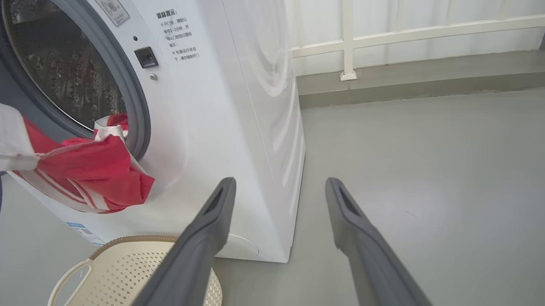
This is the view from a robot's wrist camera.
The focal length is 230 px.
Which is nearest the camera out of the washing machine at pixel x=259, y=97 and point x=272, y=2? Format: JSON
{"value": "washing machine at pixel x=259, y=97"}
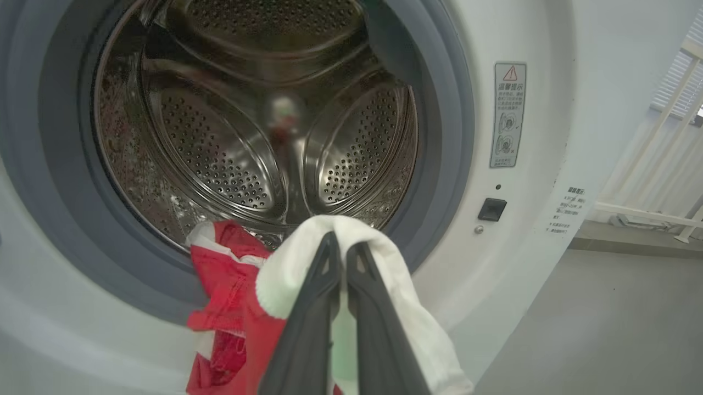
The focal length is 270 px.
Which is nearest the camera out of point x=561, y=309 and the steel drum at pixel x=230, y=148? Format: JSON
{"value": "steel drum at pixel x=230, y=148"}
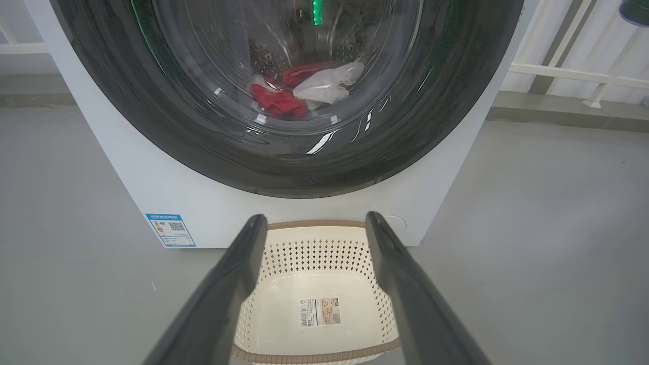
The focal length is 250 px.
Which is nearest the camera out of the big white front-loading washing machine at pixel x=151, y=188 and point x=418, y=223? Format: JSON
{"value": "big white front-loading washing machine at pixel x=151, y=188"}
